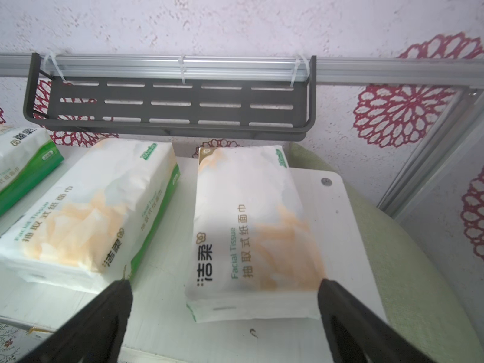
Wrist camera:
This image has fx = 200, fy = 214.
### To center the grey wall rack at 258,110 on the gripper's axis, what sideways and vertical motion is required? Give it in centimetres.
5.6 right, 2.8 up

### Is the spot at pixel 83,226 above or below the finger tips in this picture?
Above.

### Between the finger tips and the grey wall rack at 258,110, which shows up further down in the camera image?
The finger tips.

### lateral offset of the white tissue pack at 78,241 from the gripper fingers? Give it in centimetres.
9.9 left

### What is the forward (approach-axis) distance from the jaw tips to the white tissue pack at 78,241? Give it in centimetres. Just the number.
4.1

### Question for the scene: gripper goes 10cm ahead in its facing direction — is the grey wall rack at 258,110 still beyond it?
Yep.

